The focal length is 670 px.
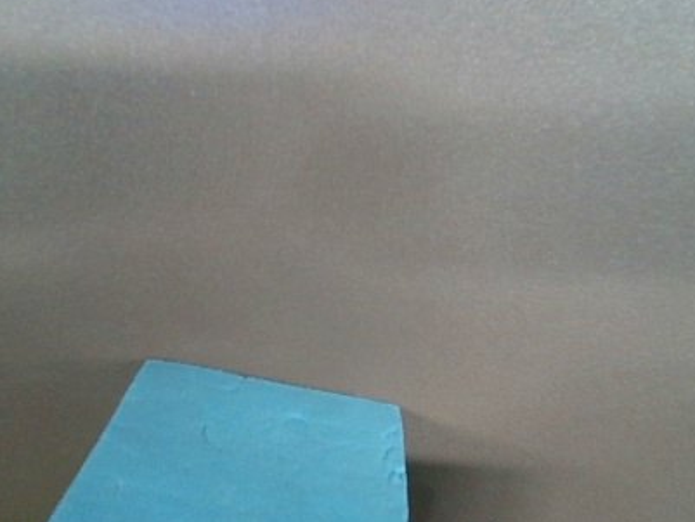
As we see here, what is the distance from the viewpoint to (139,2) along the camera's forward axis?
0.417ft

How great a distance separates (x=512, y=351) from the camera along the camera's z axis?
0.147m

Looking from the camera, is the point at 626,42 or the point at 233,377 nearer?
the point at 626,42

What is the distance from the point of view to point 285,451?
0.128 metres

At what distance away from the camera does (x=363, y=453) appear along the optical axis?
0.132m

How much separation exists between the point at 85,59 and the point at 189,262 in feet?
0.148

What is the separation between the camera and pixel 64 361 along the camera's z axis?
0.152 meters

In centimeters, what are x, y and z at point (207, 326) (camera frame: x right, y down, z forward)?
(-3.1, 1.5, 14.8)

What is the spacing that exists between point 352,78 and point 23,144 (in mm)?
69

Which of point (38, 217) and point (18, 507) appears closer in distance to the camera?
point (38, 217)

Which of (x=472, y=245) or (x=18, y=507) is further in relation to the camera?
(x=18, y=507)

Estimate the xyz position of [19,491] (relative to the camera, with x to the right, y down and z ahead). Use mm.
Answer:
(-83, 58, 163)

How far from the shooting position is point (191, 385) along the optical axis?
14.4cm

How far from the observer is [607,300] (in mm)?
143

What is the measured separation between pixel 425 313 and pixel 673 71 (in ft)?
0.217

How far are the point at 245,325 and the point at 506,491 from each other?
74 mm

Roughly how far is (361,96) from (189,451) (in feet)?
0.246

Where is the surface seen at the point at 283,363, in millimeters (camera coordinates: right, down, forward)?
(-15, 23, 150)

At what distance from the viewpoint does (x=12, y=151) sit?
137 millimetres

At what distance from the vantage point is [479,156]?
0.441 ft
